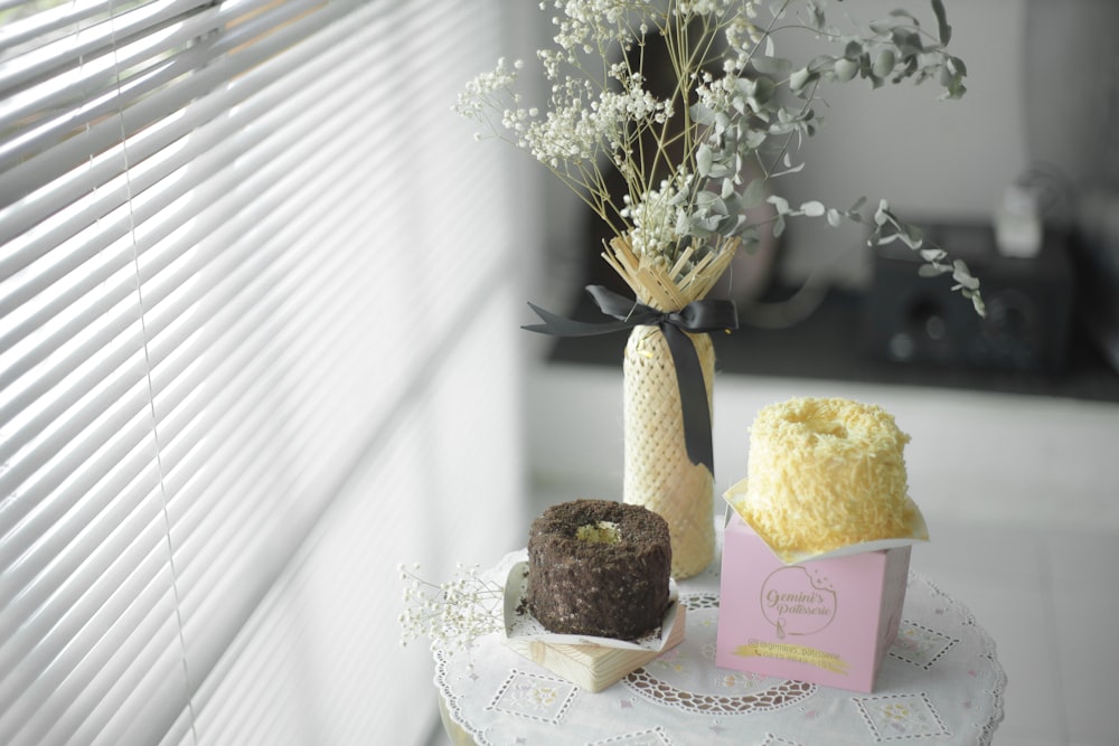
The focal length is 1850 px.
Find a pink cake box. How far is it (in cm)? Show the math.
Pixel: (809, 608)
Edges: (720, 606), (899, 613)
Size in the image = sqrt((899 - 720)**2 + (613 - 606)**2) = 179 px
Physical size ~ 12.7 cm
Distance = focal length * physical size / size in the image = 1850 * 12.7 / 179 = 131.3 cm
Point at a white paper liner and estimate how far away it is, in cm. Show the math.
Pixel: (855, 548)
Edges: (727, 503), (927, 539)
Size in the image = sqrt((927 - 727)**2 + (539 - 503)**2) = 203 px
Physical size ~ 14.2 cm
Distance = focal length * physical size / size in the image = 1850 * 14.2 / 203 = 129.4 cm
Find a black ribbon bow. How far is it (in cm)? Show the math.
Pixel: (677, 348)
Edges: (588, 290), (708, 411)
Size in the image = sqrt((708 - 588)**2 + (411 - 290)**2) = 170 px
Physical size ~ 12.9 cm
Distance = focal length * physical size / size in the image = 1850 * 12.9 / 170 = 140.4 cm
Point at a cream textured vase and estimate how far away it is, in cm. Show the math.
Pixel: (666, 447)
Edges: (646, 327), (688, 575)
Size in the image = sqrt((688 - 646)**2 + (575 - 327)**2) = 252 px
Physical size ~ 19.6 cm
Distance = focal length * physical size / size in the image = 1850 * 19.6 / 252 = 143.9 cm
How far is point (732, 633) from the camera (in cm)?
133.4
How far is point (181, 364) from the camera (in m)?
1.364
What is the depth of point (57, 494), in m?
1.217
